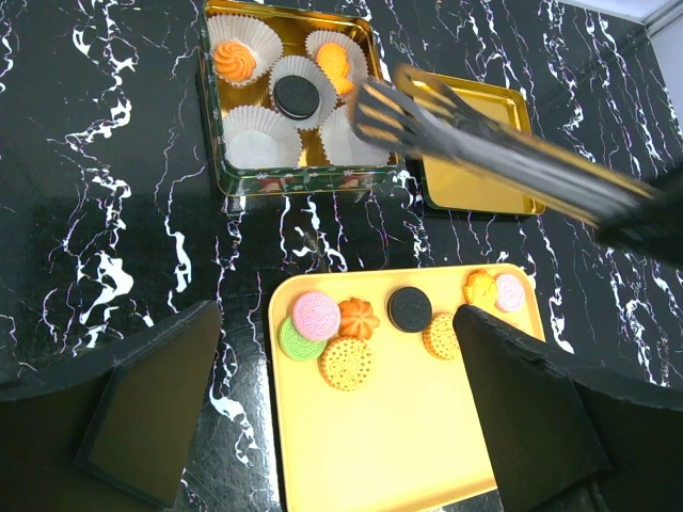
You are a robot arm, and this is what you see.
- point <417, 336> z-depth: 41.8 centimetres
- point <623, 161> distance from lens: 62.6 centimetres
- nearer item, point <131, 204> vs point <43, 465>: Point <43, 465>
